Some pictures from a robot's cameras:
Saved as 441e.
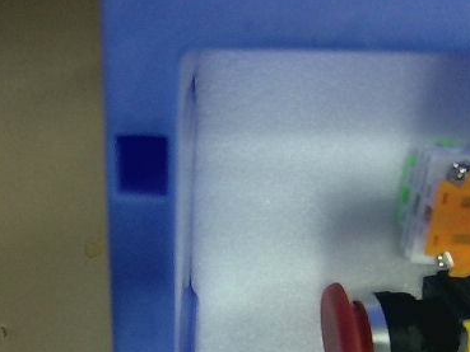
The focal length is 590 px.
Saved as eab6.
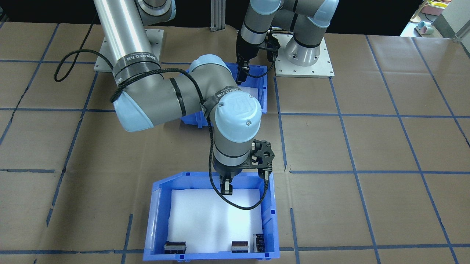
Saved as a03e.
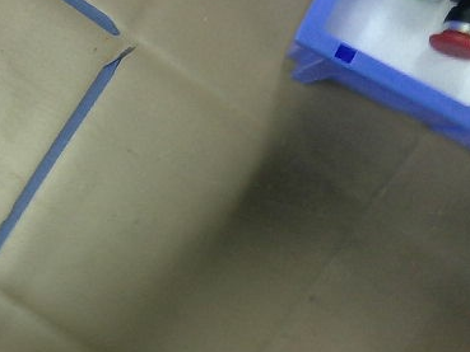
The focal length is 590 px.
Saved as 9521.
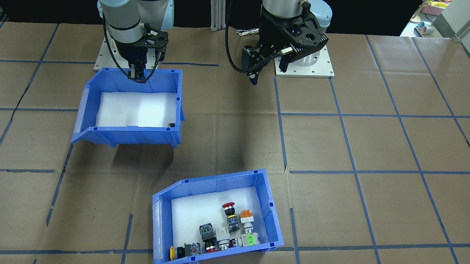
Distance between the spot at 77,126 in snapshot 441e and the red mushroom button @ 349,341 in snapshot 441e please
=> 129 millimetres
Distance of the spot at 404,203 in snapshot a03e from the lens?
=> 489 millimetres
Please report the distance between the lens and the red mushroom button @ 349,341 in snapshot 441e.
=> 190 millimetres
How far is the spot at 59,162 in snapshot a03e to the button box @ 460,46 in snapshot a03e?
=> 311 millimetres
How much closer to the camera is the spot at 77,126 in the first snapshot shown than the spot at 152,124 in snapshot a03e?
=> 242 millimetres
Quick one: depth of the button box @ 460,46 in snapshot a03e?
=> 434 millimetres
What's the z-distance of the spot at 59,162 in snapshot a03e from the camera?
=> 469 millimetres
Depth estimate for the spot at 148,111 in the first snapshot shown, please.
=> 91 millimetres
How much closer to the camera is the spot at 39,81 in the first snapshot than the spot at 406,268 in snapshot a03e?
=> 270 millimetres
